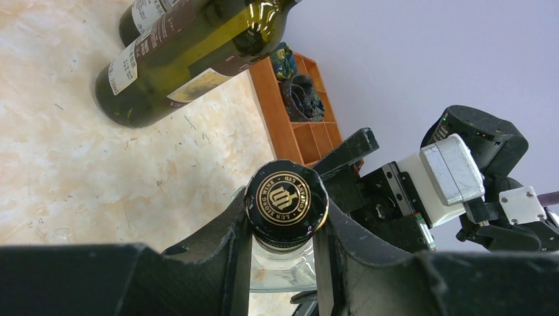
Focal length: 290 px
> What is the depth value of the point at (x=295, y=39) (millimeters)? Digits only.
771
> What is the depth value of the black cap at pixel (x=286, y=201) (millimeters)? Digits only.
94
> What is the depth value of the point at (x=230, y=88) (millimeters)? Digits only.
492
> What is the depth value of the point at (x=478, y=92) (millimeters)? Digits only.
607
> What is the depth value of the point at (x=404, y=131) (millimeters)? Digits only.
688
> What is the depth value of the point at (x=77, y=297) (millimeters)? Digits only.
31
